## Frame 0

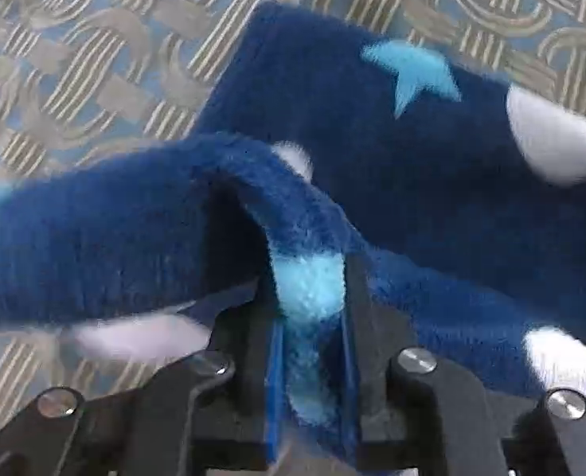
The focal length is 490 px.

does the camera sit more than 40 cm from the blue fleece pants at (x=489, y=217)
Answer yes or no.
no

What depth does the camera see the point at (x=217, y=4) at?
27.1 cm

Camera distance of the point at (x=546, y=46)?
24.1 cm

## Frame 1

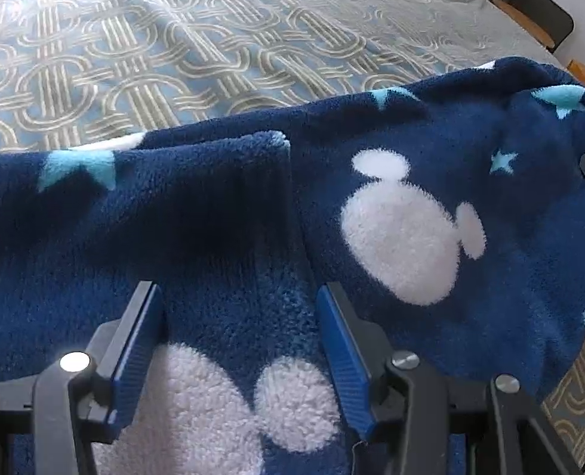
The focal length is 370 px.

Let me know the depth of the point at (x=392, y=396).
8.0 cm

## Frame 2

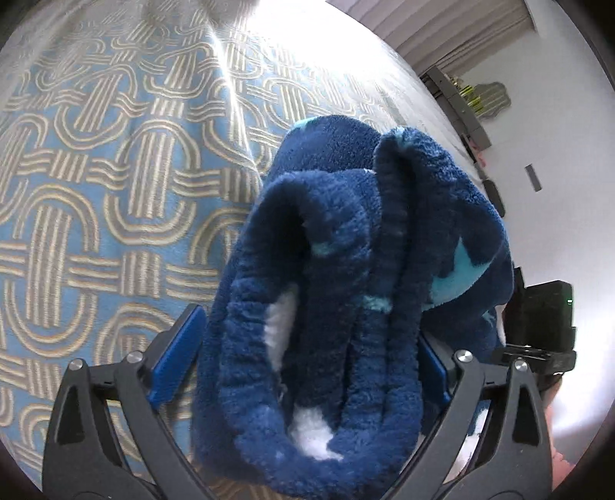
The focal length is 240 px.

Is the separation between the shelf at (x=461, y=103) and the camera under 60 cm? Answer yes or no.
no

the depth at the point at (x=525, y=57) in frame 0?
24.1 cm

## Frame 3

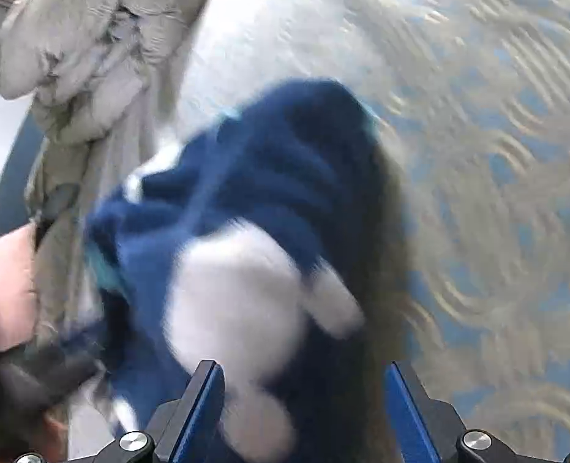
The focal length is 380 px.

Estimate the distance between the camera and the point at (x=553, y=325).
11.7 cm

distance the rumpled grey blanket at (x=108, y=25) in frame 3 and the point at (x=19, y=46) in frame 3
22.5 cm

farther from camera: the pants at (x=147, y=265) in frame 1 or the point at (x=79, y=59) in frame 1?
the point at (x=79, y=59) in frame 1

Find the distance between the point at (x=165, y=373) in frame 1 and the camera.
10.5 cm

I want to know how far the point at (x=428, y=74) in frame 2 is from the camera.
173.8 cm

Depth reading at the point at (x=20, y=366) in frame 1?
9.3 cm

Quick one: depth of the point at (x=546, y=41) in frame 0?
24.1 cm

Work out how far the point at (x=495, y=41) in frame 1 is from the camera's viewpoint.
46.0 cm

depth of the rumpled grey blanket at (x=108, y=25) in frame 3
56.6 cm

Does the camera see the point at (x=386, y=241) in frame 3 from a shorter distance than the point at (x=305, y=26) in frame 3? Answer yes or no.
yes

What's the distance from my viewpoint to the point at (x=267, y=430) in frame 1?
10.3 cm

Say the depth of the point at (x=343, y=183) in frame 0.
19.7 cm

